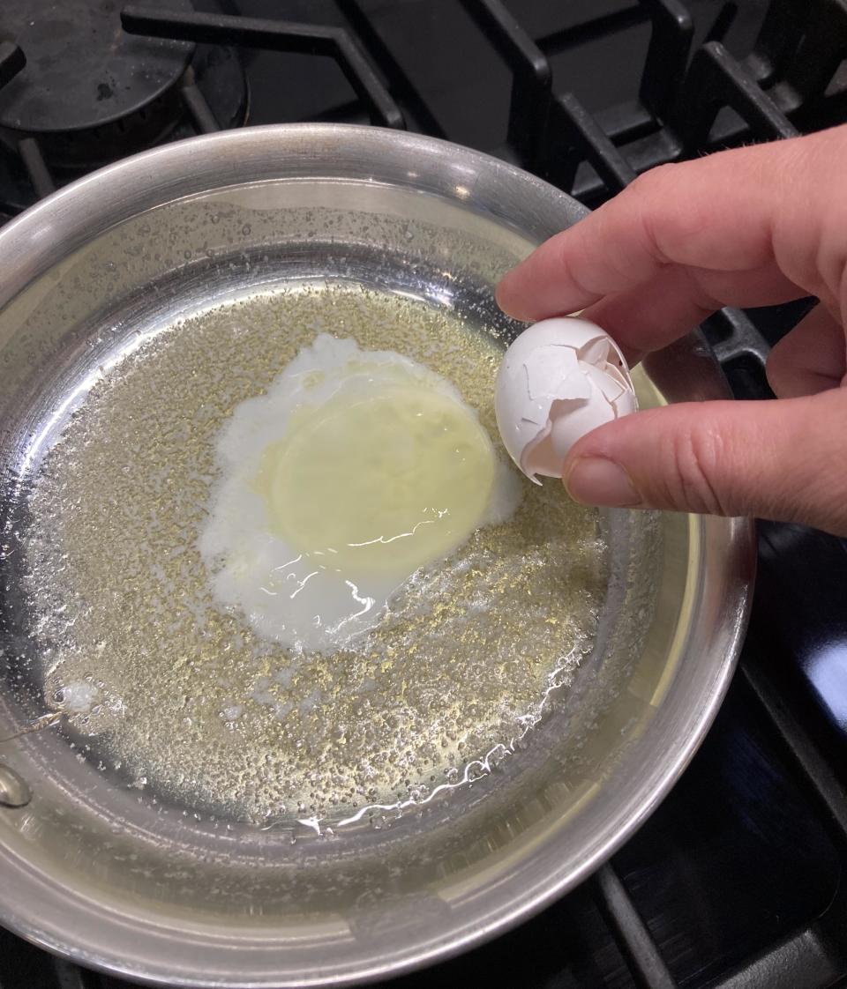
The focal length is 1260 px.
- Where along the depth axis is the cracked eggshell seen at <559, 391>, counting from the camera in cm? No need to be exact.
- 35 cm, roughly.
- So how far away from us is the egg white in this picture in cm? No need to be exact.
- I'd say 39 cm.
- Given pixel <715, 809> and pixel <501, 257>, return the one farther from the camera.
- Pixel <501, 257> is more distant.
- Depth of the raw egg seen at <345, 491> from the viewer in cm? No need to be exact.
- Depth: 40 cm.
- I want to know how far pixel <561, 402> is from the camera. (Unit: cm) No need to be exact.
- It's about 35 cm away.
- is pixel <445, 477> closer than 30 cm to the camera
- no
